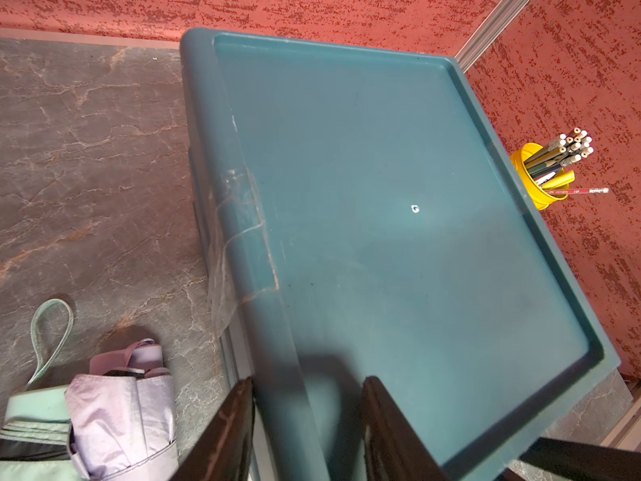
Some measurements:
The distance between the lens and the surface at x=403, y=74 is 172mm.
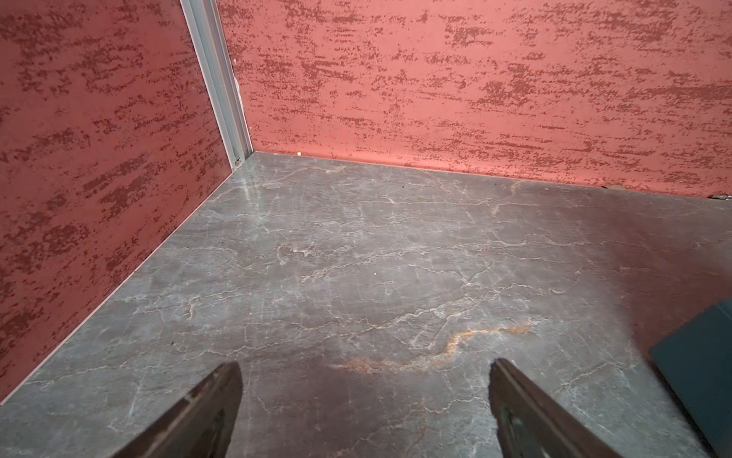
The distance between the lens and the surface at x=539, y=160 is 418mm.
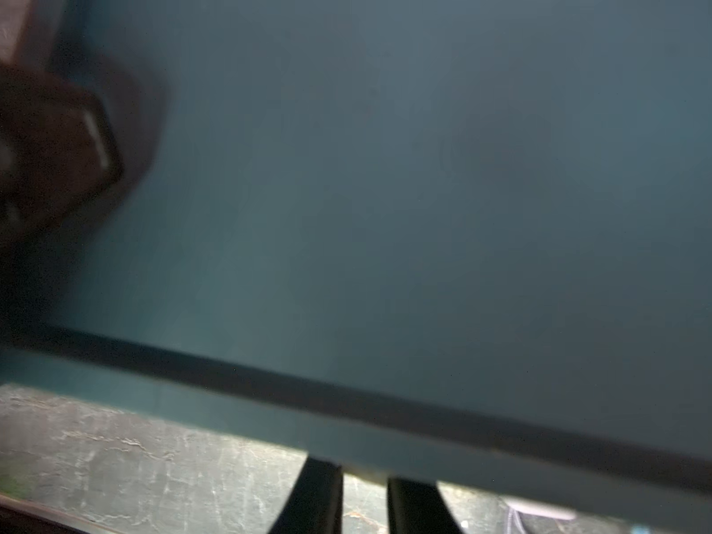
The distance between the lens and the surface at x=83, y=516 is 275mm.
